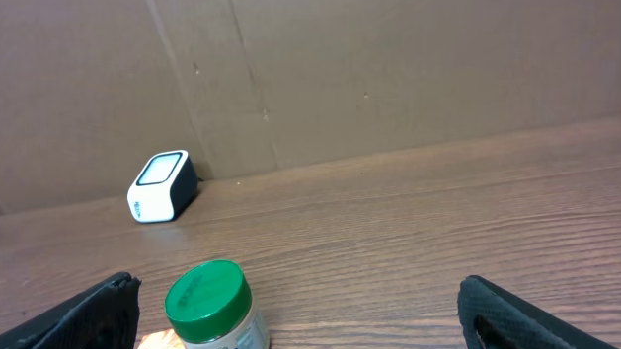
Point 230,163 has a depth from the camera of 66.8 cm.
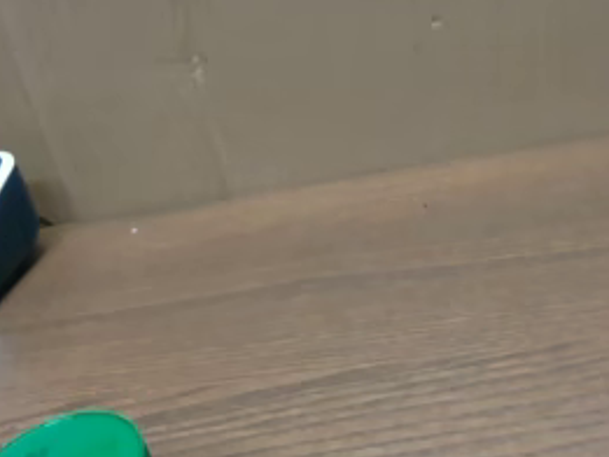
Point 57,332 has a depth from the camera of 51.8 cm.
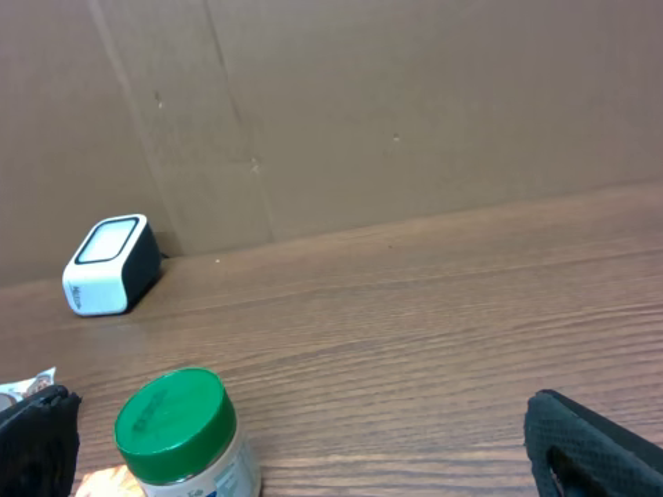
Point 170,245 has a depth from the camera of 67.7 cm.
